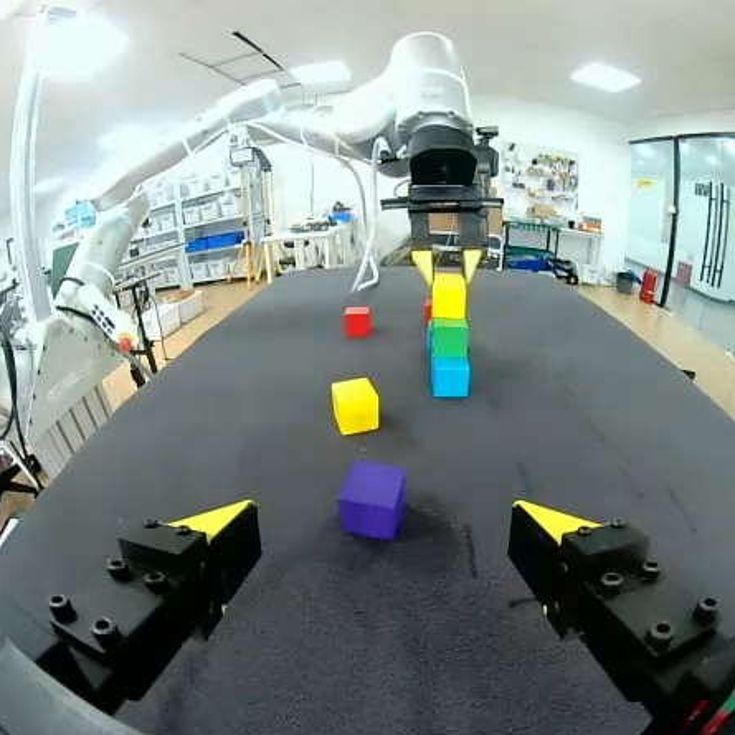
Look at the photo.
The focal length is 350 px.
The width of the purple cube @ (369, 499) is 1.2 inches.
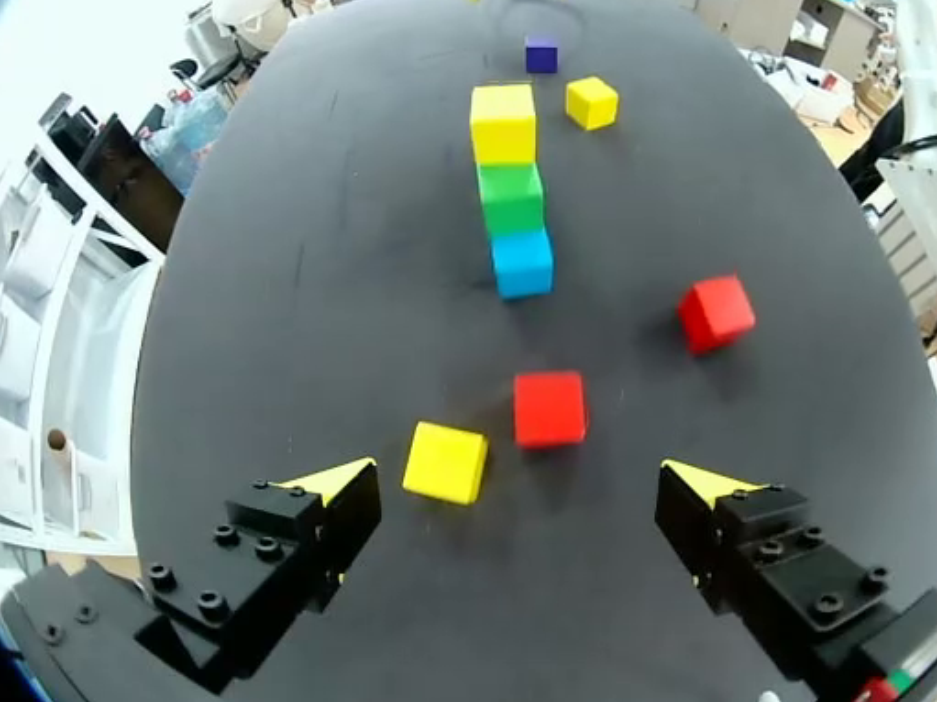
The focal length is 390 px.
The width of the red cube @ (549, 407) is 1.2 inches.
